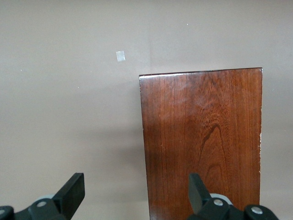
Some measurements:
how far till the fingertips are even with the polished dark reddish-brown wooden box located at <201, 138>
21.5 centimetres
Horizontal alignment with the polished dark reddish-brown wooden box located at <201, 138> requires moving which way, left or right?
right
